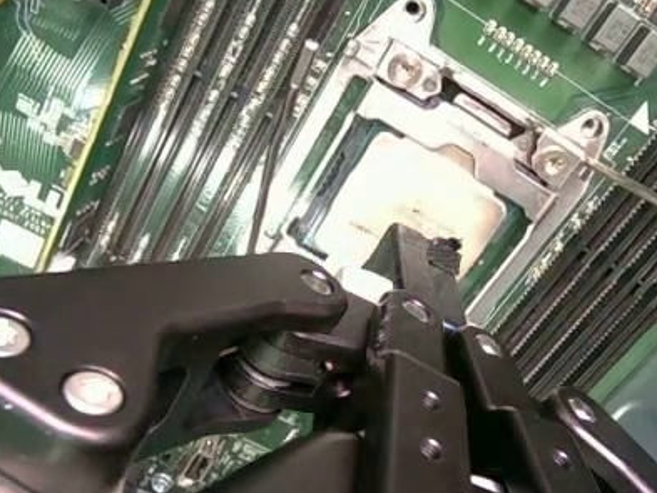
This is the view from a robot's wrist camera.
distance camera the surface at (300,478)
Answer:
Approximately 3.0 in
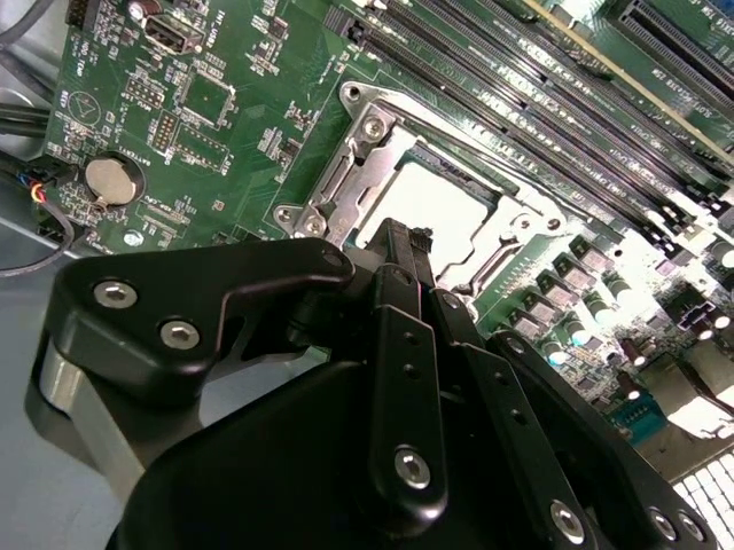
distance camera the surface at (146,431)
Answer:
Approximately 2.6 in
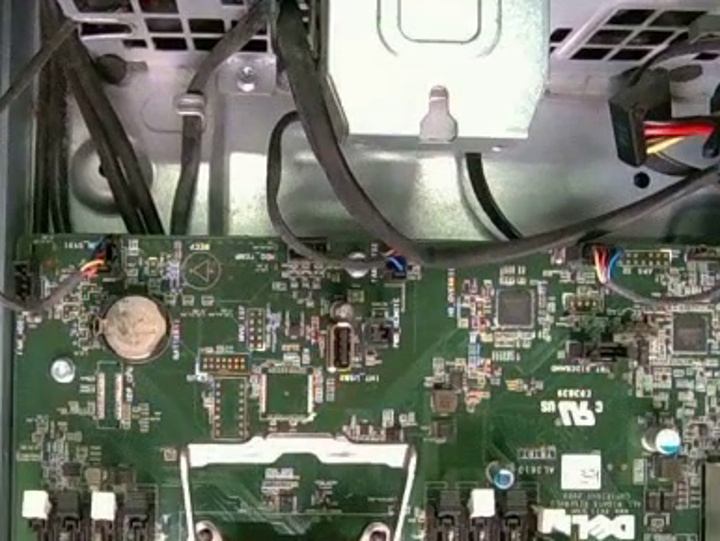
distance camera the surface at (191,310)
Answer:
Approximately 9.2 in
